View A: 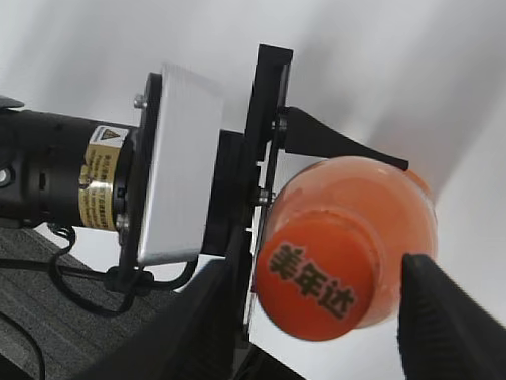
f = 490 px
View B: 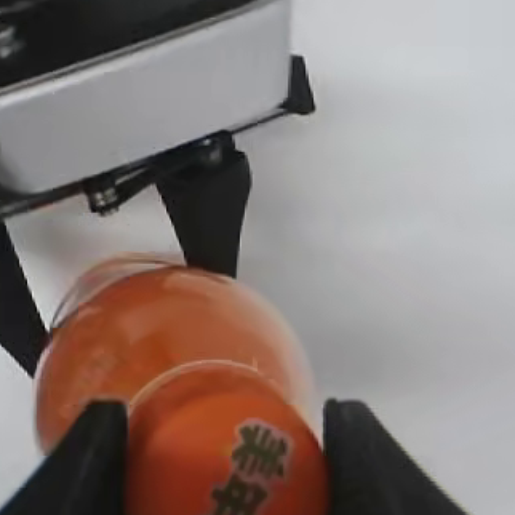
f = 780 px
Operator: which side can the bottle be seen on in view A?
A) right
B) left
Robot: A
